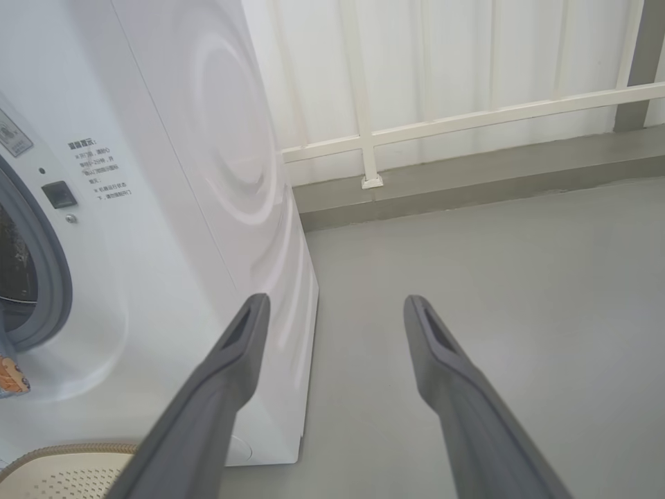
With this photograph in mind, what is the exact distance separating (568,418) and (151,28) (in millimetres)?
698

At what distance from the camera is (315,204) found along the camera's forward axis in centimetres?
120.2

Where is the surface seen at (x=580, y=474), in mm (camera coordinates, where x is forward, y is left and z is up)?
(422, -331, -298)

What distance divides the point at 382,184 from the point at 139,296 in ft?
3.307

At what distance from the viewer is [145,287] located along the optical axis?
1.022 ft

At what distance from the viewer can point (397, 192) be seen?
3.781 feet

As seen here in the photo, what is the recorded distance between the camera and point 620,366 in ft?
1.781

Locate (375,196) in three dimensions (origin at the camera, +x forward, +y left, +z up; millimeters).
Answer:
(1157, -143, 176)

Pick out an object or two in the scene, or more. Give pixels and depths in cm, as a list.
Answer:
- little dark square [58, 194]: 28.7 cm

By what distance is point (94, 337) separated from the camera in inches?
14.75

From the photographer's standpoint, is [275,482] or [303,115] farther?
[303,115]

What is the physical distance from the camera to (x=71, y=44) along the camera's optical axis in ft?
0.707

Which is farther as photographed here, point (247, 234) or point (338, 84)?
point (338, 84)

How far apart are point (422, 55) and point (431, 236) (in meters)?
0.555

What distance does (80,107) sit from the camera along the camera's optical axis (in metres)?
0.234

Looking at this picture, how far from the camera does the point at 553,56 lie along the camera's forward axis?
1.049 m

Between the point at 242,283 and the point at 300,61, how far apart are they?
968mm

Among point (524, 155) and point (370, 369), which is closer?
point (370, 369)
